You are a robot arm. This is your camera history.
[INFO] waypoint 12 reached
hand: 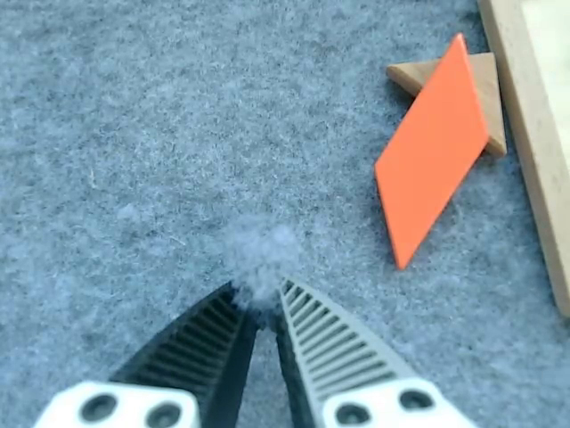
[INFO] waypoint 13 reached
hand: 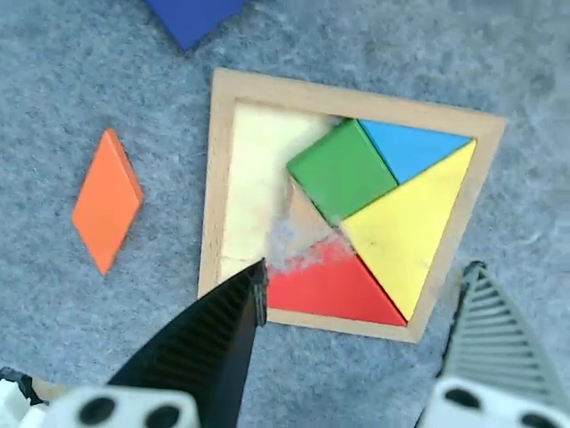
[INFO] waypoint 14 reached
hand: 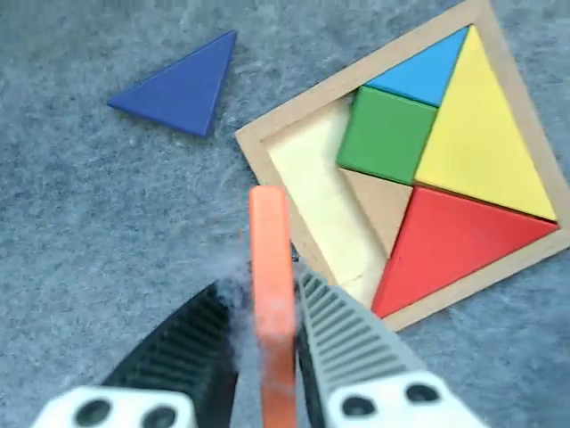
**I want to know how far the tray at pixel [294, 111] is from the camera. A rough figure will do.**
18 cm

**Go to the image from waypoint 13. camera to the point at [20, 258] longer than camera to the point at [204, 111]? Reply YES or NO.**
YES

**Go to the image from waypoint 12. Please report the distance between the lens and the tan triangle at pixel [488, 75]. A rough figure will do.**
13 cm

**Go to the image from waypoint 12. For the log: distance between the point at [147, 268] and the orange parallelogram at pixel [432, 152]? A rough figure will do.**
10 cm

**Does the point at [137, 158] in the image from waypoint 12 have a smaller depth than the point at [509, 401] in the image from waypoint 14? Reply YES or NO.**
YES

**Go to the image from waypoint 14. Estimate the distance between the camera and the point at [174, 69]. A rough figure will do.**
17 cm

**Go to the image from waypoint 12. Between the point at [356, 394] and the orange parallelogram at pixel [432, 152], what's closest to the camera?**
The point at [356, 394]

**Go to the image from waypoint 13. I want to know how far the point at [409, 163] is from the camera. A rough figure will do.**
17 cm

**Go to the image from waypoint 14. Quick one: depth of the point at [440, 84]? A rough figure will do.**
17 cm

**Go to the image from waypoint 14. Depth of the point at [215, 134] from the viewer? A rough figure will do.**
19 cm

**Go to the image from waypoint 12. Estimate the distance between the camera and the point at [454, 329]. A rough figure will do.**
12 cm

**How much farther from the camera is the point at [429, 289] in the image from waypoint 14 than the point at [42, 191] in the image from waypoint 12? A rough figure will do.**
5 cm

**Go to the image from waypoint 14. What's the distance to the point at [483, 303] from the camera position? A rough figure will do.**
19 cm

